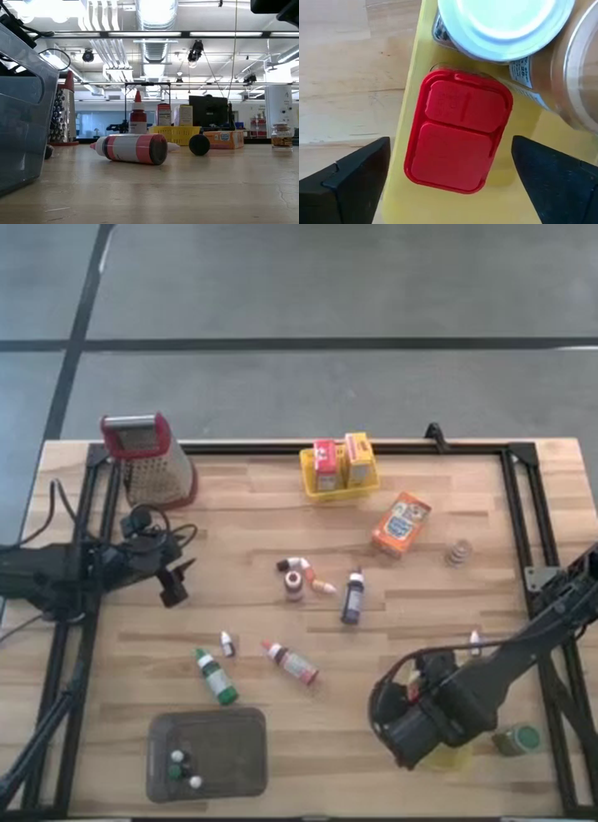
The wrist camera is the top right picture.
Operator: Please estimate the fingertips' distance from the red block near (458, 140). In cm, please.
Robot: 0.4 centimeters
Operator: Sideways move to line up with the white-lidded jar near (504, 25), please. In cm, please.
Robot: Right by 1.2 centimeters
